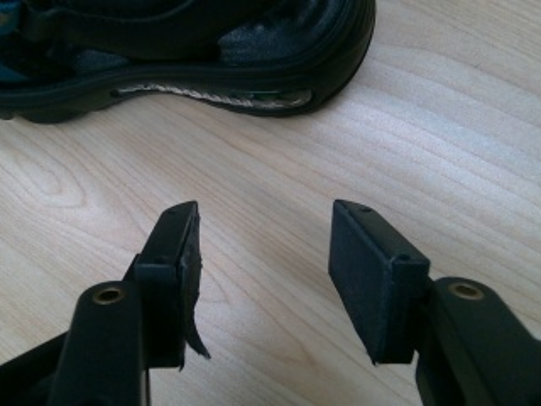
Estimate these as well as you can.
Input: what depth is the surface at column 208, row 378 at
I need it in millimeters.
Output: 143 mm
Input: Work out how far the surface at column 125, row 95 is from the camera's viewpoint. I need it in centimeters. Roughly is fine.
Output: 15 cm
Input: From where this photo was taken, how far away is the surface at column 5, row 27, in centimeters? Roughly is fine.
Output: 9 cm
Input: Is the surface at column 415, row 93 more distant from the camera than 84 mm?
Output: Yes
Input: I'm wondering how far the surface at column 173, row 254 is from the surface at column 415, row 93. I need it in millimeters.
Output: 122 mm
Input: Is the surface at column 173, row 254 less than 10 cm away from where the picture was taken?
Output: Yes
